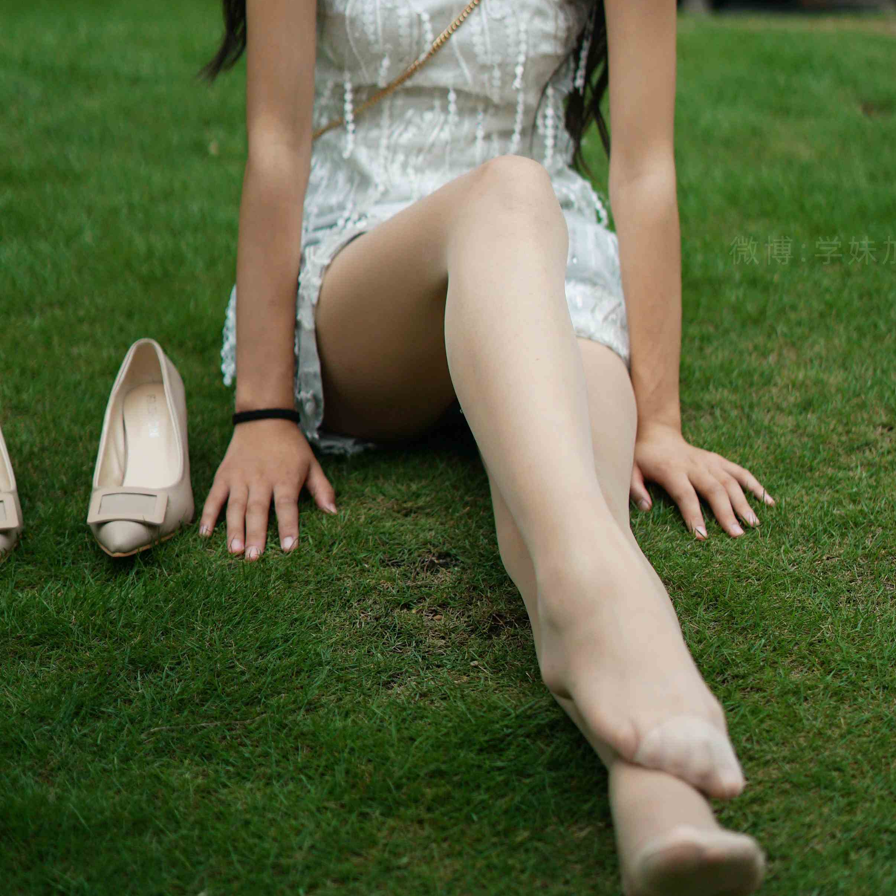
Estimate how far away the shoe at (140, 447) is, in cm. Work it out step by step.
Edges: (150, 339), (117, 556)
Physical span across the view ≈ 18.1 cm
Apparent span = √((150 - 117)² + (556 - 339)²) = 219 px
Focal length ≈ 2190 px
Depth = focal length × physical span / apparent span = 2190 × 18.1 / 219 = 181.0 cm
